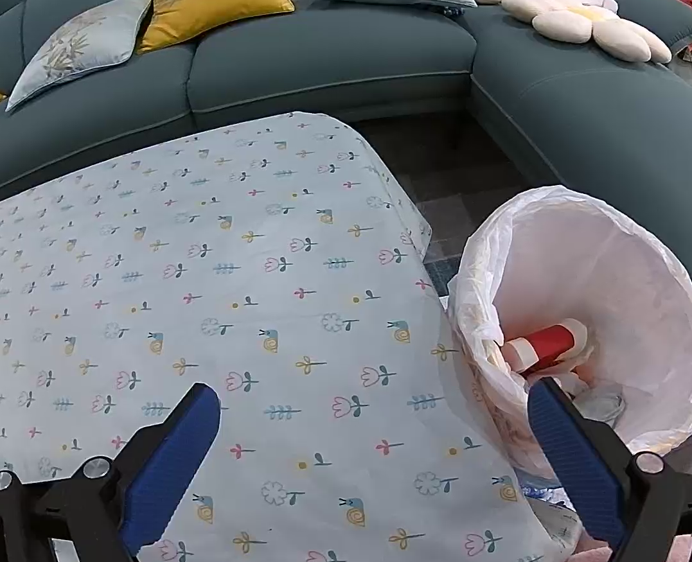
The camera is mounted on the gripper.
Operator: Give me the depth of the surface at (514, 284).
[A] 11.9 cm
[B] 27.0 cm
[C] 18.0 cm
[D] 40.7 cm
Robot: [D]
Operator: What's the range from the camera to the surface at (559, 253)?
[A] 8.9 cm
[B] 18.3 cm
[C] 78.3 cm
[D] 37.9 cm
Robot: [D]
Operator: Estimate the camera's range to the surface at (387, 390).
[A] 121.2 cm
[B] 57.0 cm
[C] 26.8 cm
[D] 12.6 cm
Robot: [C]
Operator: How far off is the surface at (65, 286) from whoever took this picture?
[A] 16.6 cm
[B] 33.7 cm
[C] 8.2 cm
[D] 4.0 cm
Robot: [B]
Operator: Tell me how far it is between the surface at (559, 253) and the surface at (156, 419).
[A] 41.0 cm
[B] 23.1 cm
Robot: [A]
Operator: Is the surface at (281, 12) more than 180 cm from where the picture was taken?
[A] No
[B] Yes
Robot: [A]
